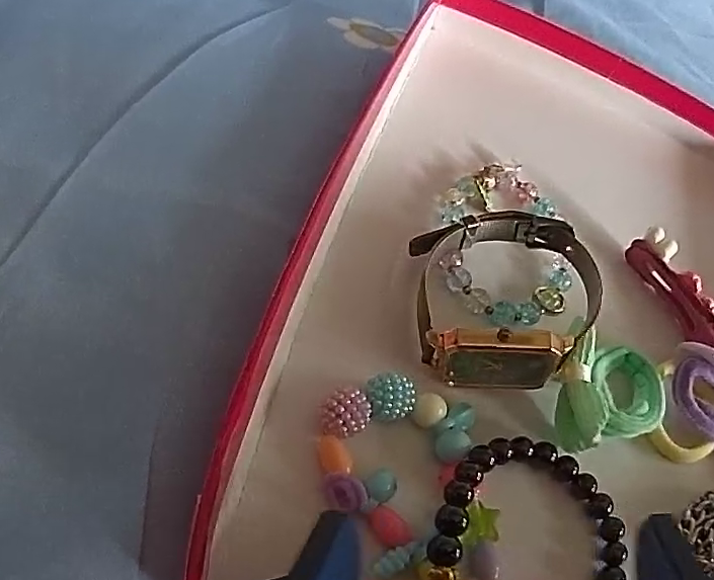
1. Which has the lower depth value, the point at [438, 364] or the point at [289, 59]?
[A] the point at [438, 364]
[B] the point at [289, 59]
A
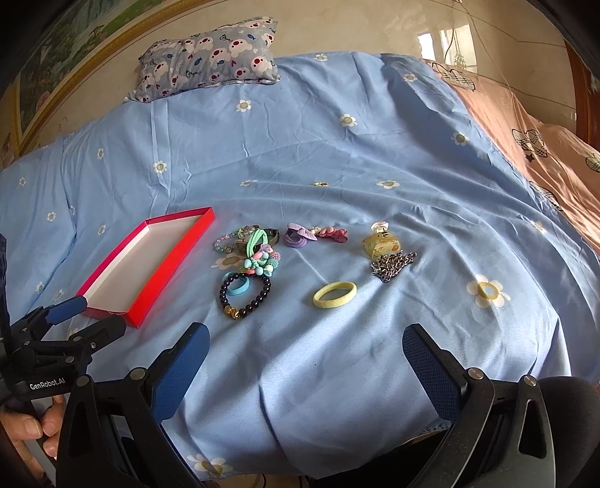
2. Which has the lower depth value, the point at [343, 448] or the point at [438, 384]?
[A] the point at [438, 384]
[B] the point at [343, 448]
A
